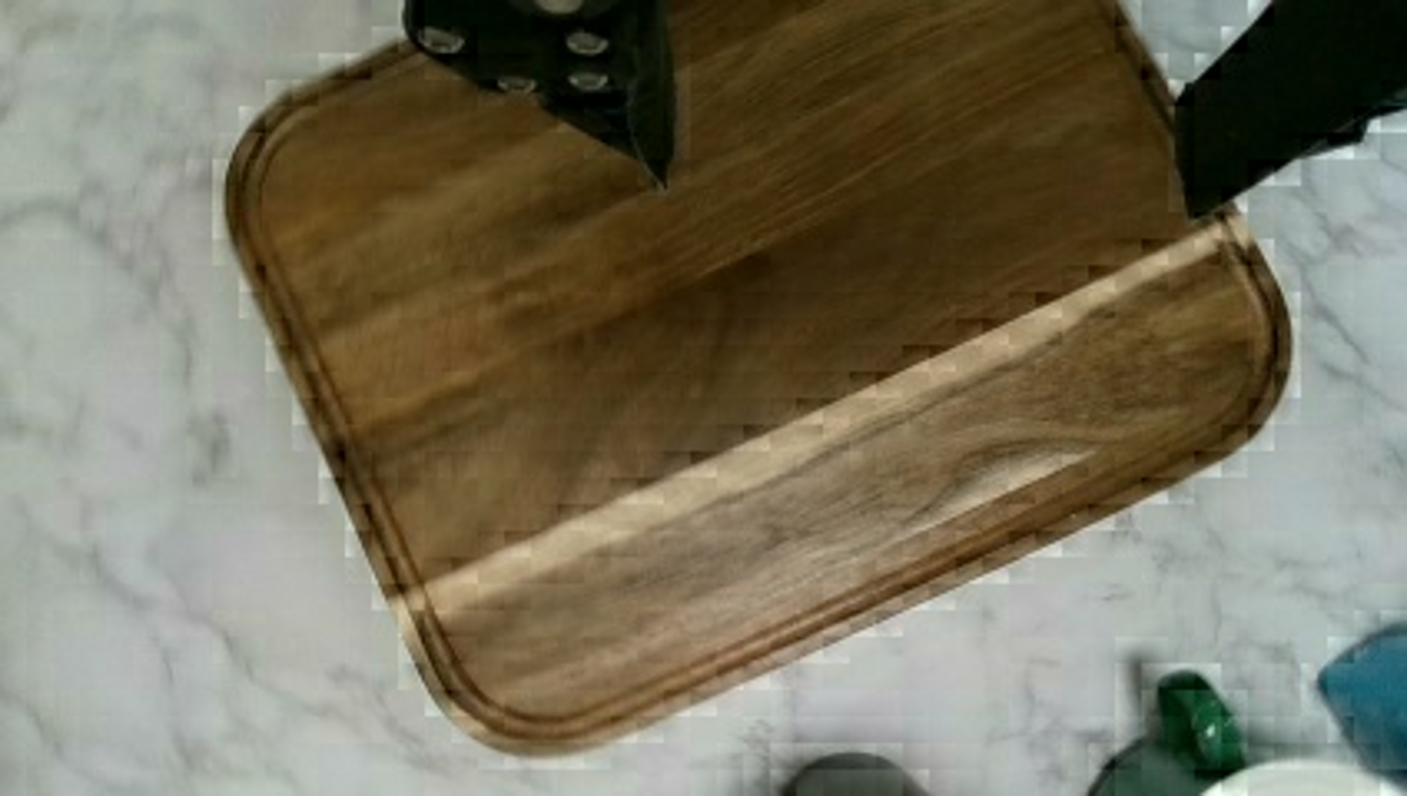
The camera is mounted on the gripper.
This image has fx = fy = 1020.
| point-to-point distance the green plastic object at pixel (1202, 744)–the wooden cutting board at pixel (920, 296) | 20.2cm |
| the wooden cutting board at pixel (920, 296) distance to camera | 43.8cm |
